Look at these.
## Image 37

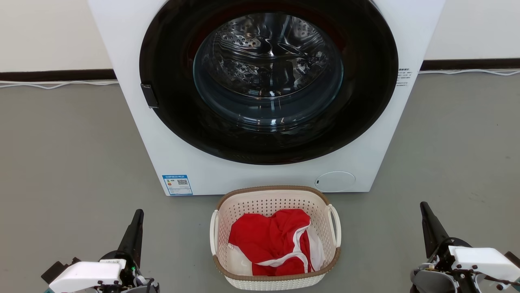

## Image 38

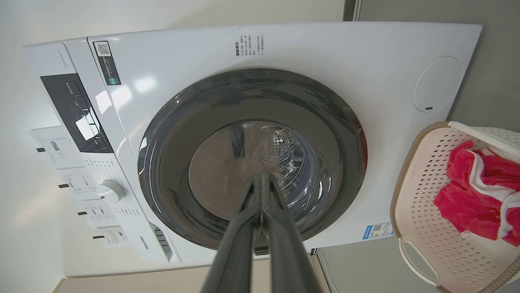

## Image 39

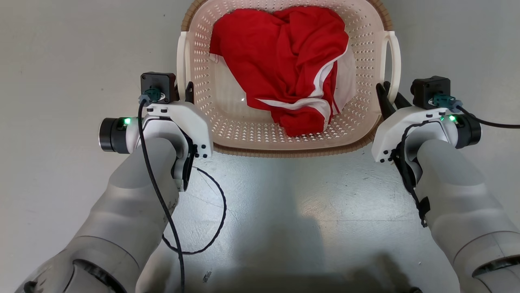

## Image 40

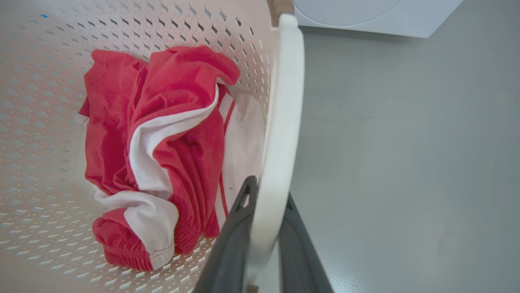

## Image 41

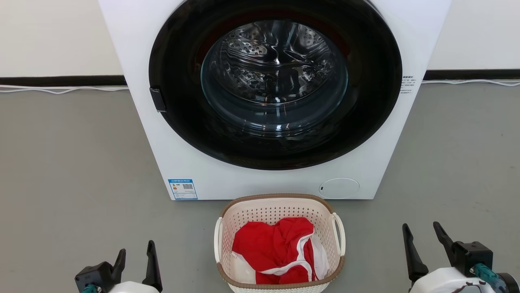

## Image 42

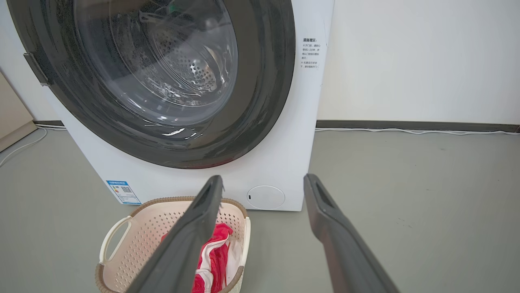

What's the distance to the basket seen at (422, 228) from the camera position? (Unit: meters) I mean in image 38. 0.455 metres
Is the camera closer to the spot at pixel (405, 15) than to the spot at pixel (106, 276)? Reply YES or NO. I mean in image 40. NO
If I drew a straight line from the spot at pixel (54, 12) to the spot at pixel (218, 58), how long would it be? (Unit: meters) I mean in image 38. 0.689 metres
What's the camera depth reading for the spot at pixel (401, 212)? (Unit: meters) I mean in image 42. 0.604 metres
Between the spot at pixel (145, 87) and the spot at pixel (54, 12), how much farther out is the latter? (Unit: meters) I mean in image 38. 0.229 metres
